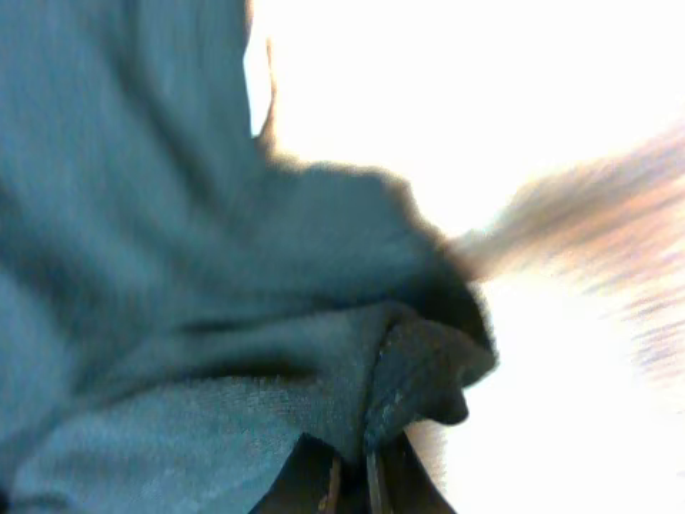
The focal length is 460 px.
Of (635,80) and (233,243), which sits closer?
(635,80)

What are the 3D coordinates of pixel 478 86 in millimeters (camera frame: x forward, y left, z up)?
(125, -37, 47)

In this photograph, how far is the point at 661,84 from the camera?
0.11 m

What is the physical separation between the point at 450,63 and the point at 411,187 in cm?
3.6

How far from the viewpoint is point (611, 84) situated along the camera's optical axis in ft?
0.38

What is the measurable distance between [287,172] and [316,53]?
36 millimetres

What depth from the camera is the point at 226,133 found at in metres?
0.15

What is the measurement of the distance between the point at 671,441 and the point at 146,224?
0.17 metres

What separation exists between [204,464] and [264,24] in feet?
0.46

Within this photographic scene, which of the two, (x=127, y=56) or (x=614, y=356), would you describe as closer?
(x=614, y=356)

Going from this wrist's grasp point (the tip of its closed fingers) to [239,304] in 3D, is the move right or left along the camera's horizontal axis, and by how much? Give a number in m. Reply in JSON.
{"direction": "left", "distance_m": 0.036}

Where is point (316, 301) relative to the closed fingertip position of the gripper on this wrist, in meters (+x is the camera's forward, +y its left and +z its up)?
(0.051, 0.010, 0.020)

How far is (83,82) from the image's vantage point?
157 millimetres

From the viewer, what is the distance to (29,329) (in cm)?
18.7

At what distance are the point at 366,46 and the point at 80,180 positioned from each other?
110 mm

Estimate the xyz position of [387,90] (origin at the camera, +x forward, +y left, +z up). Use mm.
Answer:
(133, -13, 48)

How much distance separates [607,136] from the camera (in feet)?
0.39

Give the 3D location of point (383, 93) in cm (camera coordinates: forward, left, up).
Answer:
(13.4, -1.2, 4.7)

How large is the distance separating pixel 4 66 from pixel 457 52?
158mm

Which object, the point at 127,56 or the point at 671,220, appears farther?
the point at 127,56

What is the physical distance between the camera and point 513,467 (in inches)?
5.71

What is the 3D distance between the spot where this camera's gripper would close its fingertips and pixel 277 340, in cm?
6.0

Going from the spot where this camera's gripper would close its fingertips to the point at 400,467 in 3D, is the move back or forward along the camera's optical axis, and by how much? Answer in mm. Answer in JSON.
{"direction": "back", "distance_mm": 31}

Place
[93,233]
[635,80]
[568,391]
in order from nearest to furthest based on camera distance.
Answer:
[635,80] < [568,391] < [93,233]

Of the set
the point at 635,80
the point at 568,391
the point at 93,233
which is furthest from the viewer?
the point at 93,233

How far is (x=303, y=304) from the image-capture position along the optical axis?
0.483 feet

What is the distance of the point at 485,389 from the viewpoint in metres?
0.14
